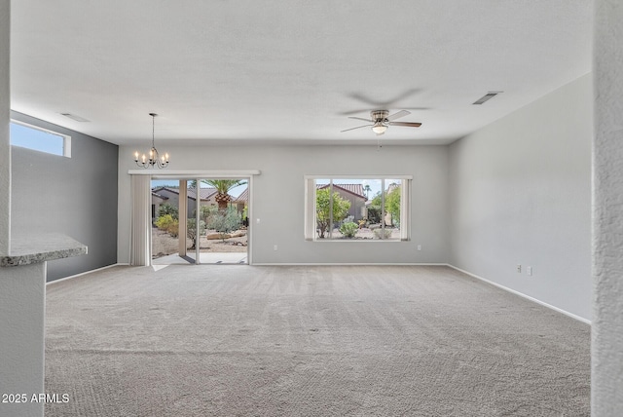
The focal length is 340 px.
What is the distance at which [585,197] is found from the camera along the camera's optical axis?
368cm

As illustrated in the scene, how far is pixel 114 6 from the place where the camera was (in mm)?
2412

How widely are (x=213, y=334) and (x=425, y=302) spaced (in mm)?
2719

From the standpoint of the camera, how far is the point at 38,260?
1140mm

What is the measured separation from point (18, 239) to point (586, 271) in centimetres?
482

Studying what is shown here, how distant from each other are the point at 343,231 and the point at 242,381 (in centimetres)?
543

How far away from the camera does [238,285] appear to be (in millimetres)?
5371

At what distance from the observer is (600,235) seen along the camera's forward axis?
2.21ft

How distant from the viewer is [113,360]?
8.79 feet

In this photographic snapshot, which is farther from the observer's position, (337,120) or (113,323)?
(337,120)

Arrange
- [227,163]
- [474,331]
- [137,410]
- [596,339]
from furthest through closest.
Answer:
[227,163] → [474,331] → [137,410] → [596,339]

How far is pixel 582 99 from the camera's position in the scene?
12.0ft

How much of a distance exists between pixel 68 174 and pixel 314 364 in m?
5.76

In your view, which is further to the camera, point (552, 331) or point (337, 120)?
point (337, 120)

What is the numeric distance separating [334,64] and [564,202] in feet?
10.4

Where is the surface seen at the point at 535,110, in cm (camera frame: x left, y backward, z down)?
(-299, -446, -130)

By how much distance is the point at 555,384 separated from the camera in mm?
2330

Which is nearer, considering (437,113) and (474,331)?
(474,331)

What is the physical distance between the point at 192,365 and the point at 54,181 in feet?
15.9

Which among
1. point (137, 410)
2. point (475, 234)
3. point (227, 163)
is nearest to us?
point (137, 410)

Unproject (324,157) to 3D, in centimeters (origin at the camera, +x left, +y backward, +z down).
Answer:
(-29, -745, -113)

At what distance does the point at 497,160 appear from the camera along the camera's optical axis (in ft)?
17.8

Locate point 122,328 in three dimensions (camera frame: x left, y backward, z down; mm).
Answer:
(1910, -3383, 1213)
